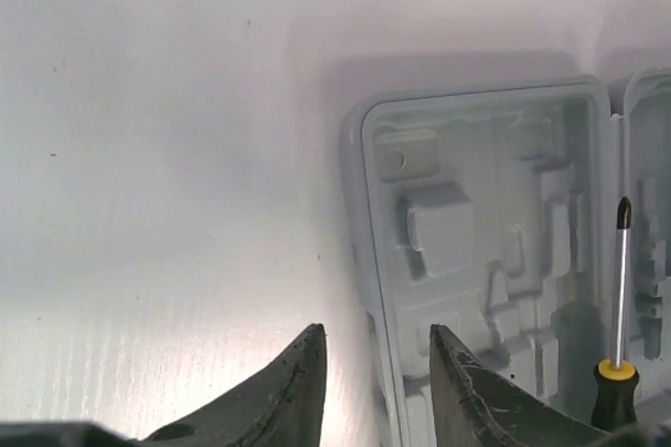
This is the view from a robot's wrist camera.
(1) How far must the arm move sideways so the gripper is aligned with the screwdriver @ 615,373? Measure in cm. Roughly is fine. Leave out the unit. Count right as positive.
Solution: 10
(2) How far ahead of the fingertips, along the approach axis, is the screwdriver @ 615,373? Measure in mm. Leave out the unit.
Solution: 25
